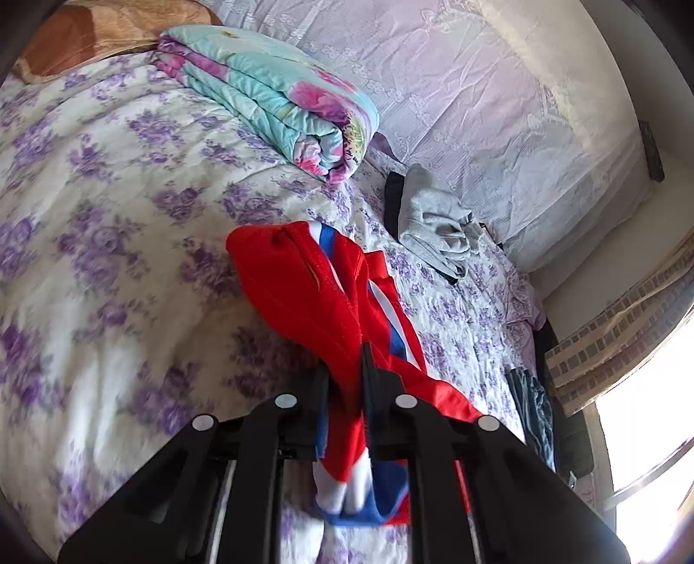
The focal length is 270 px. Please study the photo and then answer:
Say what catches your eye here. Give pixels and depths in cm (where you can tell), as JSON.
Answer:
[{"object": "rolled turquoise floral quilt", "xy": [277, 100], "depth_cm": 31.6}, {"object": "brown pillow", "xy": [87, 34]}, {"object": "pale headboard cover", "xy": [498, 108], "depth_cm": 56.8}, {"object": "purple-flowered bedspread", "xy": [108, 242]}, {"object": "red track pants", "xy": [303, 295], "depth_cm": 13.1}]

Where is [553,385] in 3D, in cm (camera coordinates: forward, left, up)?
(71.5, -78.1, -37.2)

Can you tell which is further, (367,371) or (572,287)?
(572,287)

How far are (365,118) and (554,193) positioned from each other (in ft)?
2.36

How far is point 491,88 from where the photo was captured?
0.53 m

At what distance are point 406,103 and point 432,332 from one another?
2.068ft

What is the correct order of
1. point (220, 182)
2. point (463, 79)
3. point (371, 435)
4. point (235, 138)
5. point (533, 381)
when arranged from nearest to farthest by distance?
point (371, 435)
point (220, 182)
point (235, 138)
point (463, 79)
point (533, 381)

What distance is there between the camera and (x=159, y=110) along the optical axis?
0.21m

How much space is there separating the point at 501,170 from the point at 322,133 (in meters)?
0.63

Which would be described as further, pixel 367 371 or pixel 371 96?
pixel 371 96

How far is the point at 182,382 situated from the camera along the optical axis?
0.12 meters

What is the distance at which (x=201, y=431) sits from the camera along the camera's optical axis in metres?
0.06

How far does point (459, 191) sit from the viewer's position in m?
0.75

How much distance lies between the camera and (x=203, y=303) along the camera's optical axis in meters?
0.16

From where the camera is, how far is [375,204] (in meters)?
0.55

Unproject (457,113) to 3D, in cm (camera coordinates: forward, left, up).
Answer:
(60.9, -33.0, 50.3)

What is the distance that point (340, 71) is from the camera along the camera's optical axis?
1.844ft

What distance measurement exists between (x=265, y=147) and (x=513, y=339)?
99.0 centimetres
